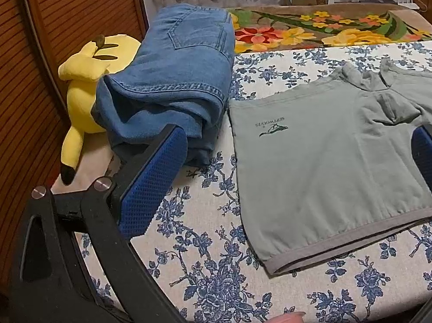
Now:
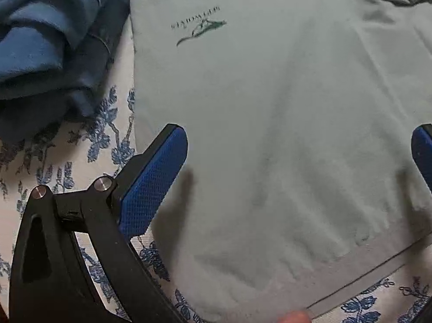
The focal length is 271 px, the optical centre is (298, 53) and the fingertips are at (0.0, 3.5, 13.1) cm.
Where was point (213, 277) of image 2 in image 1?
[269, 240]
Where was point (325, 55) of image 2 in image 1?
[338, 151]
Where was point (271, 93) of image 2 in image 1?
[309, 166]
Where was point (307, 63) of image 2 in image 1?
[328, 154]
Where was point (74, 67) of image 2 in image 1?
[204, 138]
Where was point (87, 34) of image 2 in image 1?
[215, 123]
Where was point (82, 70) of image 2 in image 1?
[208, 140]
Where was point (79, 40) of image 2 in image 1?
[211, 126]
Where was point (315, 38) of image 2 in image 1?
[334, 142]
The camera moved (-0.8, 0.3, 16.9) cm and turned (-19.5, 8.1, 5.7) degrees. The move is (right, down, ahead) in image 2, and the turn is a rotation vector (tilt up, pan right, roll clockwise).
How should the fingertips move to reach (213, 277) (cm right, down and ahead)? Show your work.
In image 1: (269, 240)
Lens distortion: noticeable, but triangulation still works here
With the camera's turn undone = (269, 240) rotated by (19.5, -8.1, -5.7) degrees = (249, 132)
Parallax in y = 132 - 277 = -145 px
Pixels from centre = 132 - 53 = 79 px
Depth = (focal length × move down - pixels from centre × move ahead) / parallax = (271 × 0.3 - 79 × 16.9) / (-145) = (81.3 - 1335.1) / (-145) = -1253.8 / (-145) = 8.6 cm
Right of the camera ≈ -3.9 cm
Down from the camera ≈ 10.2 cm
Offset = (right, down, depth) - fingertips = (-3.9, 10.2, 8.6) - (0.0, 3.5, 13.1) = (-3.9, 6.7, -4.5) cm
Is that point where the fingertips would close? no
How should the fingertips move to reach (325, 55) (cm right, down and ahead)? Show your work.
In image 1: (338, 151)
Lens distortion: too large to triangulate
Depth by eye ≈ 17.0 cm
Right of the camera = (x - centre x) × depth / focal length = (325 - 298) × 17.0 / 271 = 1.7 cm
Down from the camera = (y - centre y) × depth / focal length = (55 - 53) × 17.0 / 271 = 0.1 cm
Offset = (right, down, depth) - fingertips = (1.7, 0.1, 17.0) - (0.0, 3.5, 13.1) = (1.7, -3.4, 3.9) cm
Is that point where the fingertips would close? no
